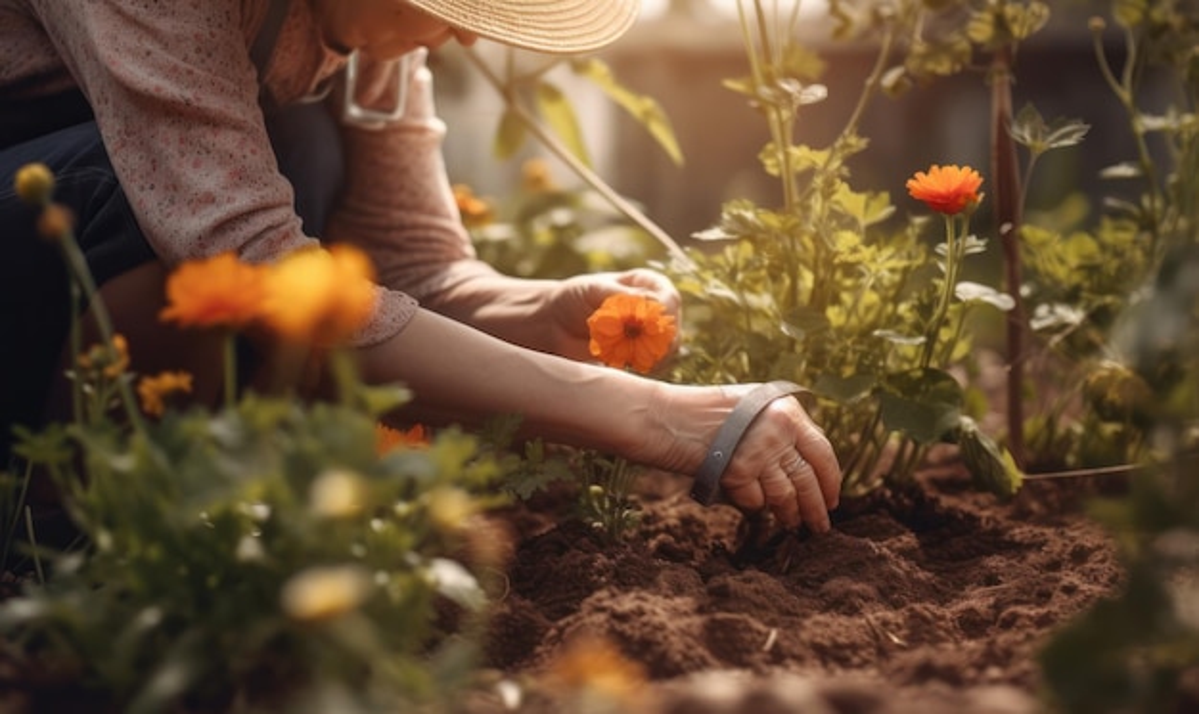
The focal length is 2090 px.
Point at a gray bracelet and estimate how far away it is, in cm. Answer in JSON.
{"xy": [734, 437], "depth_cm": 112.8}
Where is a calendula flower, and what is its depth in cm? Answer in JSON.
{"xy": [320, 295], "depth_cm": 85.2}
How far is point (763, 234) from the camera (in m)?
1.272
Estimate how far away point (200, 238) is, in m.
1.138
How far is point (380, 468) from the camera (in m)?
0.883
